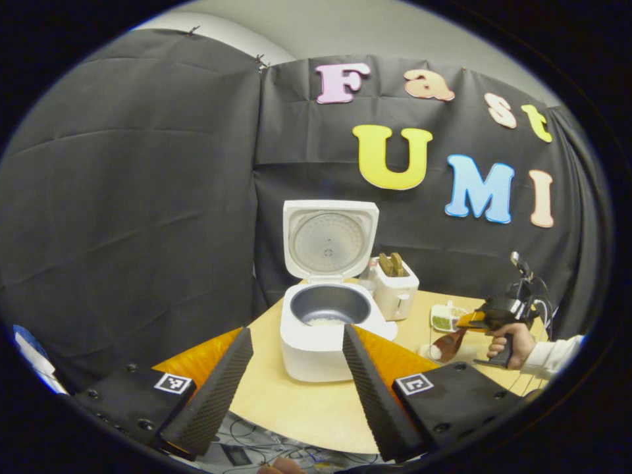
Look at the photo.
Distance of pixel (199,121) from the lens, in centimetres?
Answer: 71.9
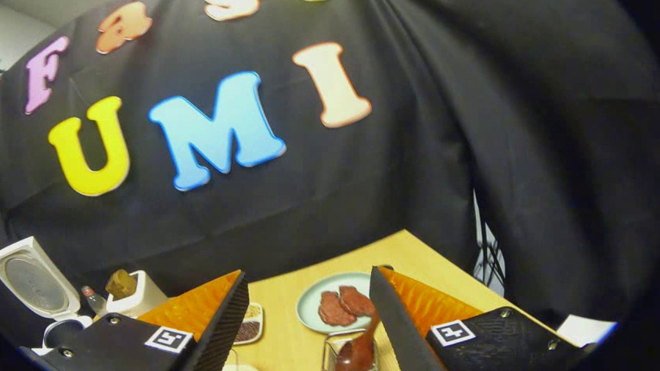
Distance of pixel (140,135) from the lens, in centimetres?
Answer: 60.1
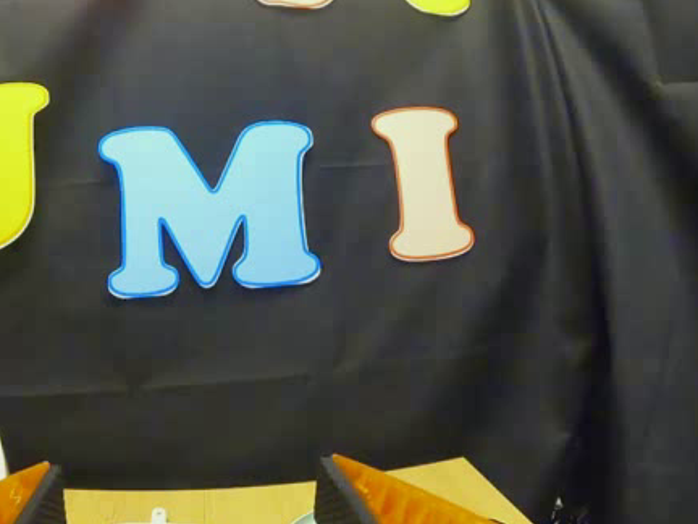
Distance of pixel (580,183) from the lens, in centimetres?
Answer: 103.7
